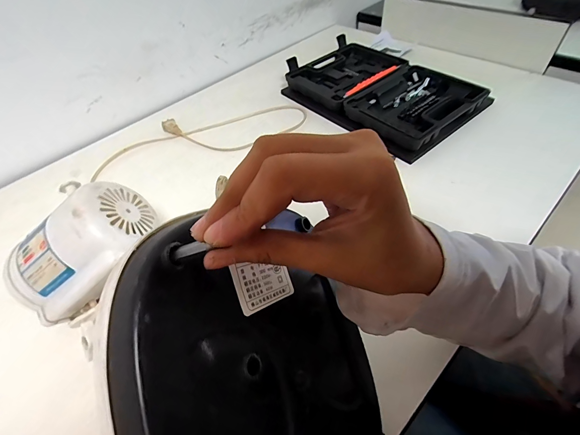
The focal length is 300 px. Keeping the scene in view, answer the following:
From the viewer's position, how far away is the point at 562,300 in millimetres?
235

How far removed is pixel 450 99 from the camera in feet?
1.77

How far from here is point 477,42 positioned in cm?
65.3

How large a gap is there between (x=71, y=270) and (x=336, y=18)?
1.07 meters

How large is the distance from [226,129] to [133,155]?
0.591 feet

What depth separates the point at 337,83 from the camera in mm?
637

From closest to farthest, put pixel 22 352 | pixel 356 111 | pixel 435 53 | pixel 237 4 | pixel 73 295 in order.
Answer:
pixel 73 295 → pixel 22 352 → pixel 356 111 → pixel 237 4 → pixel 435 53

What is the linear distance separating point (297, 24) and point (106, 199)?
2.489ft

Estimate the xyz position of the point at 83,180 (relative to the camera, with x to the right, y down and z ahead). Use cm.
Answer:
(-36.2, -6.6, 53.4)

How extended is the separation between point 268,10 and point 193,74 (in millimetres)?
249

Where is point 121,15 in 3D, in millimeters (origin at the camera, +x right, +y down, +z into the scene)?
(-308, -370, 559)

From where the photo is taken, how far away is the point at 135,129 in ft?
2.02

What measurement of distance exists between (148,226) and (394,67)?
566 mm

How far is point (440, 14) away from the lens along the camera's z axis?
2.343ft

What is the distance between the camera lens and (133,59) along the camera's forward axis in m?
0.61

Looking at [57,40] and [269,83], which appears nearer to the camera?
[57,40]

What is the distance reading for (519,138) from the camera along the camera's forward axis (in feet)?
2.11

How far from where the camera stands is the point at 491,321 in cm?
23.5

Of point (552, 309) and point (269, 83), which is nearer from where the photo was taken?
point (552, 309)

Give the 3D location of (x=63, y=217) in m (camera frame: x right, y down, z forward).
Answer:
(-0.212, 0.000, 0.285)

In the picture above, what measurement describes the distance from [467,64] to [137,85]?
0.75m

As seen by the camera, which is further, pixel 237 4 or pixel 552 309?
pixel 237 4

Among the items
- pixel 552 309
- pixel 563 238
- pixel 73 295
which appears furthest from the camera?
pixel 563 238
